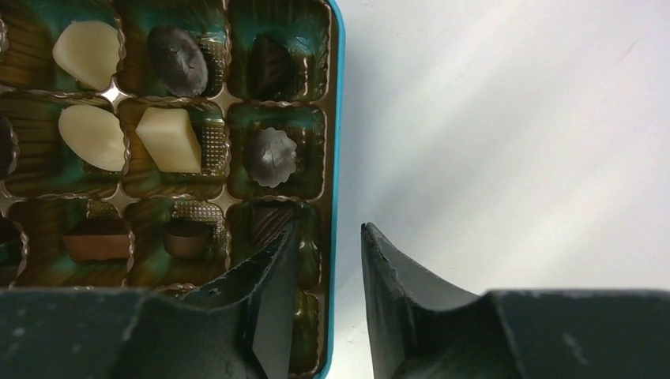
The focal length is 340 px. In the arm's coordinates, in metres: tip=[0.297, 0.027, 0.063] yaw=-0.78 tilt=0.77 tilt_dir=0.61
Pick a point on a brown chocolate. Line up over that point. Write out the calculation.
Brown chocolate: at (185, 232)
Spot straight below the gripper: (329, 229)
Offset right in the image ≈ -0.069 m
Offset up in the image ≈ -0.008 m
Image right, in the arm's axes = (cos(yaw), sin(yaw)) = (cos(-0.78), sin(-0.78)) = (0.711, -0.703)
Image up, in the arm's axes = (-sin(yaw), cos(yaw)) = (0.703, 0.711)
Move = offset right * image right + offset up * image up = -0.069 * (0.711, -0.703) + (-0.008) * (0.703, 0.711) = (-0.055, 0.043) m
Target = tip + move = (0.297, 0.027) + (-0.055, 0.043) = (0.242, 0.070) m
Length of the move = sqrt((-0.055)^2 + 0.043^2) = 0.070 m
Lined up already (within 0.02 m)? 0.070 >= 0.02, so no
